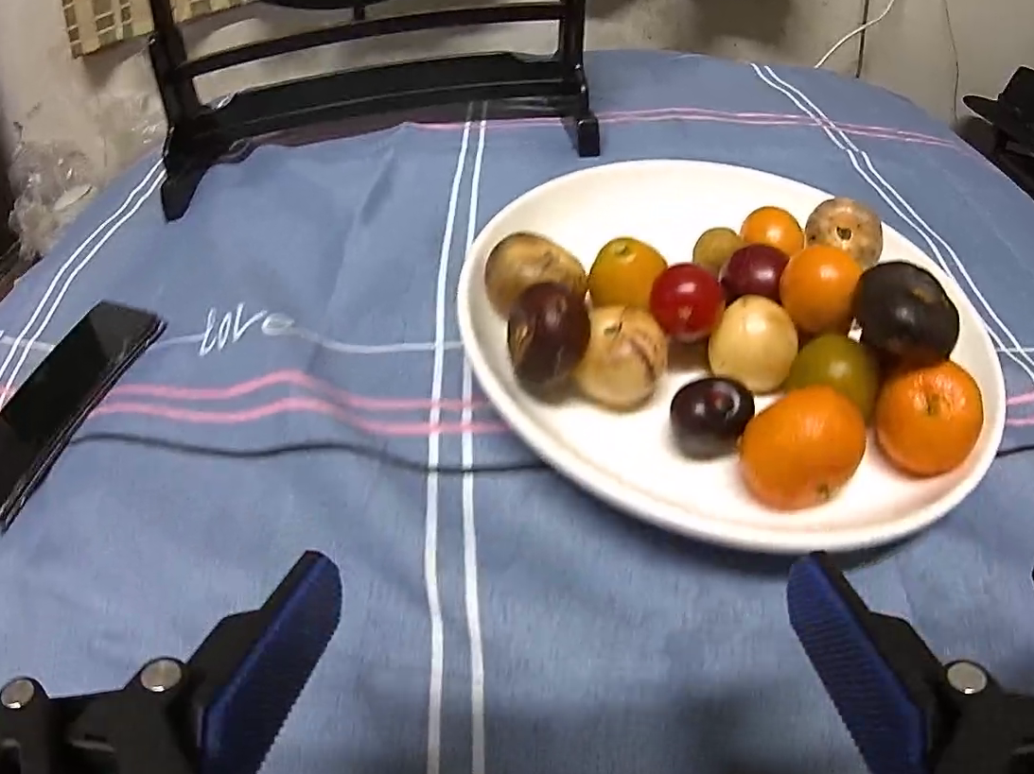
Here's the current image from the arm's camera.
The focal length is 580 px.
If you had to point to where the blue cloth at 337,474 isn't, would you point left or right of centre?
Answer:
right
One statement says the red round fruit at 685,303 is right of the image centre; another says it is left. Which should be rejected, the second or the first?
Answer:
the second
